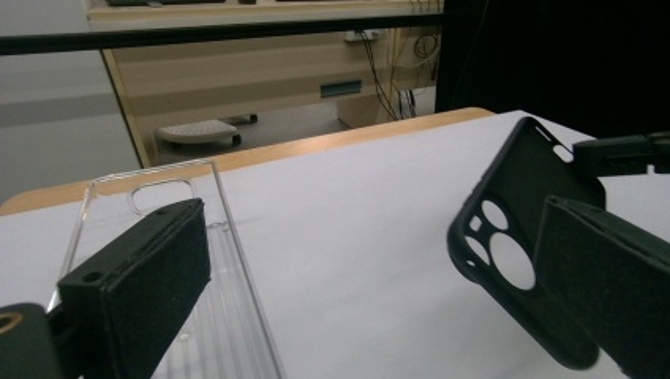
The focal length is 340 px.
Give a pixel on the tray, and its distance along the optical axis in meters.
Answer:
[157,196], 0.397 meters

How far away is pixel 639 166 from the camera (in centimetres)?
22.1

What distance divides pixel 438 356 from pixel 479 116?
54.8 centimetres

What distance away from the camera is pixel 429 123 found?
632 mm

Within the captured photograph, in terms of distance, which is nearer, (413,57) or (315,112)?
(413,57)

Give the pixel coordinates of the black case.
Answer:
(514, 237)

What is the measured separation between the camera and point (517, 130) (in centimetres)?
22.4

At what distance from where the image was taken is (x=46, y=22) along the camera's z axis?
1030 mm

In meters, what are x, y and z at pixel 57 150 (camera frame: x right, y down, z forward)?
(-0.987, -0.136, 1.204)

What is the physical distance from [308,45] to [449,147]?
1104 millimetres

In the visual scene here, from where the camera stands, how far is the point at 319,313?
10.27 inches

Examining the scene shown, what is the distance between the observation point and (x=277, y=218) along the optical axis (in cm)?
36.2

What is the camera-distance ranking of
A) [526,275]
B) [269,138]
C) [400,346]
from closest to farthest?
[400,346]
[526,275]
[269,138]

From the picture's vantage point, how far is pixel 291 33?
1.075 metres

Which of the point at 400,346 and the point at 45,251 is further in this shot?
the point at 45,251

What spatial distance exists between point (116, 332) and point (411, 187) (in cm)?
37.9

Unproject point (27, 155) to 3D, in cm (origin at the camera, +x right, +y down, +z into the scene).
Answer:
(-106.4, -11.6, 117.3)

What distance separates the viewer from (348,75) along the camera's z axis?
156.7 centimetres

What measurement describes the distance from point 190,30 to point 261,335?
96.9 centimetres
